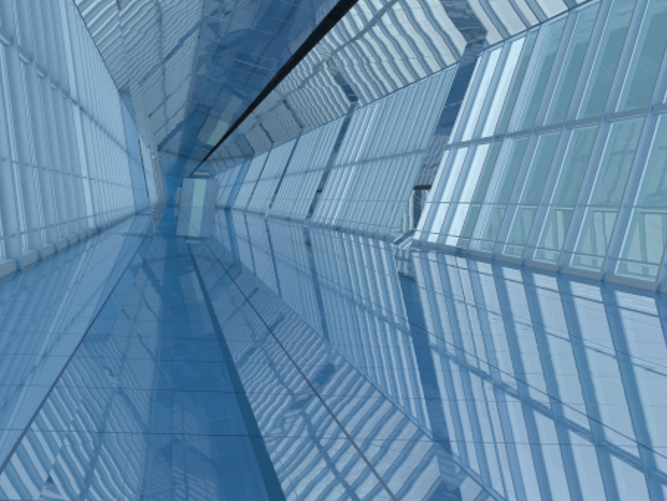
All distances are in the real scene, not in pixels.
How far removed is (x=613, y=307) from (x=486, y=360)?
520cm

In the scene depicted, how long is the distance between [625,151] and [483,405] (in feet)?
99.2

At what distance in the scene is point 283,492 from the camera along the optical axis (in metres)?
3.71

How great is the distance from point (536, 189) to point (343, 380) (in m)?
32.2

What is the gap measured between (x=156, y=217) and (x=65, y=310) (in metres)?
35.6

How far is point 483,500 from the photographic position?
12.2 feet

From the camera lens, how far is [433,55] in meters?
30.0

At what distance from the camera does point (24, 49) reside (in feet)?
53.4

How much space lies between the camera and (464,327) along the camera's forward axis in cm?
898

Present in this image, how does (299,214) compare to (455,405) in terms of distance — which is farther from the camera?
(299,214)

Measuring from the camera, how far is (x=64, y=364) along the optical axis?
6.04m

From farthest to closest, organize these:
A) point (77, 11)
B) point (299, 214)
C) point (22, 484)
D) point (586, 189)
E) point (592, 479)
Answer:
point (299, 214) → point (77, 11) → point (586, 189) → point (592, 479) → point (22, 484)

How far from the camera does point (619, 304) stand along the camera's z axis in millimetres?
12496

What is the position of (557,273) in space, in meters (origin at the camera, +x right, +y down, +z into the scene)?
(3.17, 0.34, 18.84)

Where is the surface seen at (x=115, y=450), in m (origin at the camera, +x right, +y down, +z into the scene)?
(-0.62, 0.53, 4.18)

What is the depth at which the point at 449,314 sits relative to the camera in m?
10.1

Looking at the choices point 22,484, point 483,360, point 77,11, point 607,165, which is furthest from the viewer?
point 607,165

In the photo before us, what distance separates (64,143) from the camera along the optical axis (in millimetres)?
20320

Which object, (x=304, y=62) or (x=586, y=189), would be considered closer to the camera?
(x=586, y=189)

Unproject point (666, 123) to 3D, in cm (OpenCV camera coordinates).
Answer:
(894, -311, 3431)

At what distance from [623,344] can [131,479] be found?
205 inches

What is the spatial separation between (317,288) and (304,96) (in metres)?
27.4
